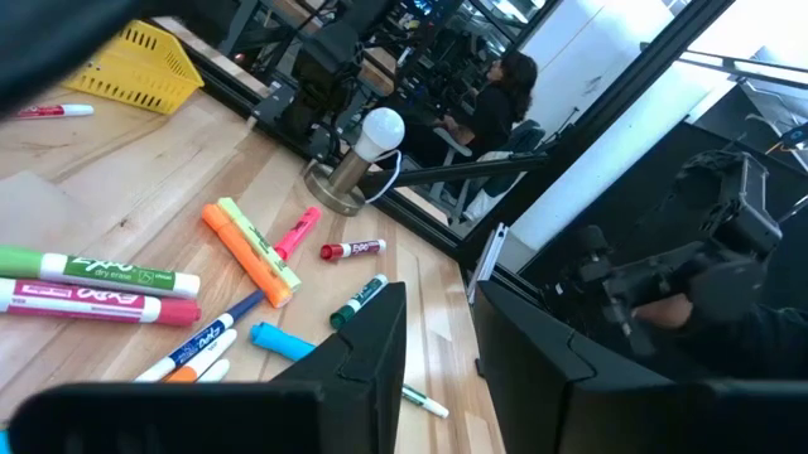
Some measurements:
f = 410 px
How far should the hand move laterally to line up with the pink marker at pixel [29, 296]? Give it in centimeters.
22.4 centimeters left
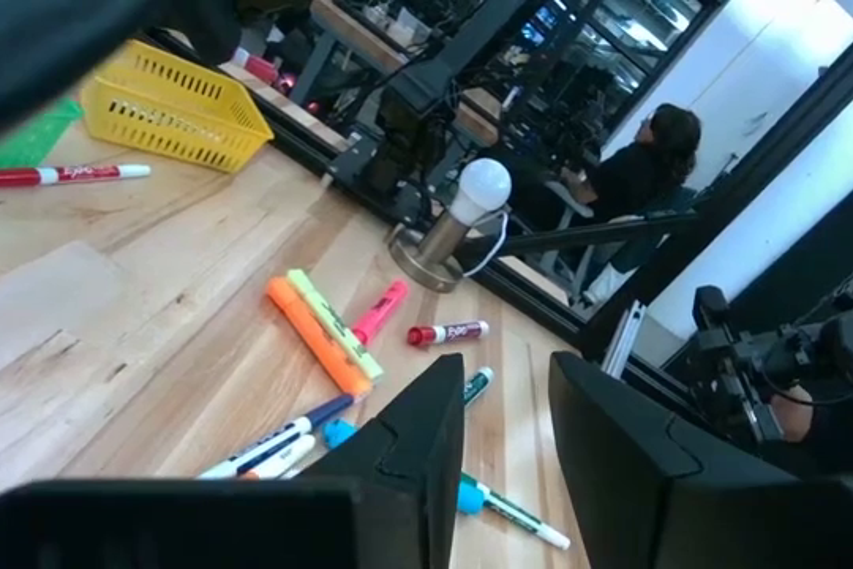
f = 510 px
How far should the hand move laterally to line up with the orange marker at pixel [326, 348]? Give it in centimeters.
11.5 centimeters left
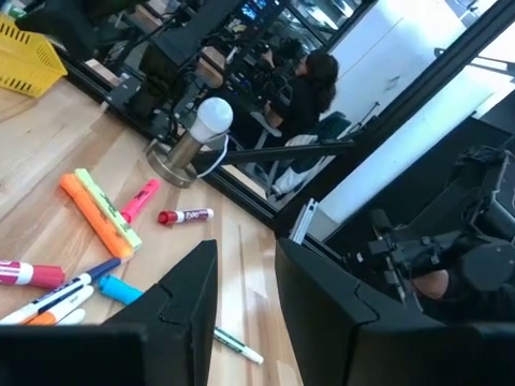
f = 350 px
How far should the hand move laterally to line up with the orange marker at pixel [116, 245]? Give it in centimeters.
11.8 centimeters left
